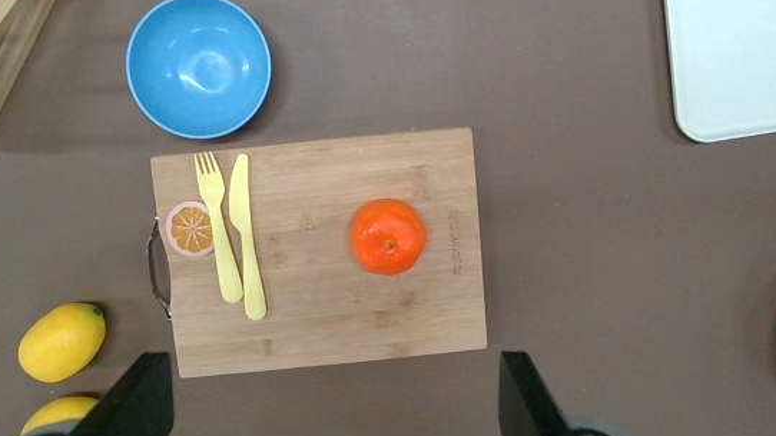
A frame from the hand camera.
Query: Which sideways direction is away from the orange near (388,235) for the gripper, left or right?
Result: left
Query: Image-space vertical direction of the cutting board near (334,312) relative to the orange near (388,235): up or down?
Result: down
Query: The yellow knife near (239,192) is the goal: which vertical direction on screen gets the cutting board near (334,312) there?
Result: up
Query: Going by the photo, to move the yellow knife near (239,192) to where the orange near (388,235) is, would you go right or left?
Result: right
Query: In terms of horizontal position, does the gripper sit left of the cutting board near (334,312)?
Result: no
